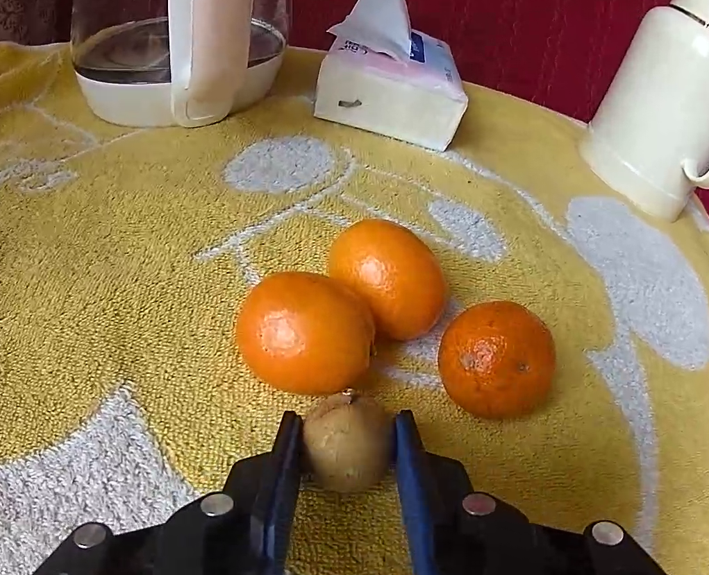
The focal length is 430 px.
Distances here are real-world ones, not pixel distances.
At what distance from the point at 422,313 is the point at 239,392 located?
6.6 centimetres

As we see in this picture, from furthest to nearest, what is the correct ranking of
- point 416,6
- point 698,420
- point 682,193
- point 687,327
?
point 416,6 → point 682,193 → point 687,327 → point 698,420

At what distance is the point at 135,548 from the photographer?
0.065 metres

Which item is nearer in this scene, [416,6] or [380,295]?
[380,295]

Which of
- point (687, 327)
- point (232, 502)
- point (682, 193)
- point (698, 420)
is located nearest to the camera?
point (232, 502)

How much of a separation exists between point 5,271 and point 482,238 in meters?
0.215

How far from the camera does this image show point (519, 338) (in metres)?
0.127

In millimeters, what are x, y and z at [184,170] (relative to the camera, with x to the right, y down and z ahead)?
(-85, -60, 197)

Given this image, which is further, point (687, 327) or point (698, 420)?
point (687, 327)

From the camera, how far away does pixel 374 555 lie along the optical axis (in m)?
0.104

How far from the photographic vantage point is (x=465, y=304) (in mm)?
176

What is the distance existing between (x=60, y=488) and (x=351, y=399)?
0.092 meters

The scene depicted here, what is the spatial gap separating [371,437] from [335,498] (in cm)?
2.6

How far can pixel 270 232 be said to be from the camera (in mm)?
176

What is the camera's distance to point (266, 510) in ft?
0.244

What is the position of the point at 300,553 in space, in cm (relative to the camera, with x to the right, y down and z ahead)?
(-1.5, 7.3, 10.0)

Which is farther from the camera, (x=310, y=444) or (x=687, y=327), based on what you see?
(x=687, y=327)

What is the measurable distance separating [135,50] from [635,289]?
0.327m

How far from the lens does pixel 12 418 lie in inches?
3.93

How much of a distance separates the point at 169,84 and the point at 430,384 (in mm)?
207

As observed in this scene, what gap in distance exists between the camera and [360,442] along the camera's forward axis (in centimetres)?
10.5

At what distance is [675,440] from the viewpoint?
152 mm

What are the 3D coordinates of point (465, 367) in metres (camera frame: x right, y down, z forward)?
(0.035, 0.025, 0.128)
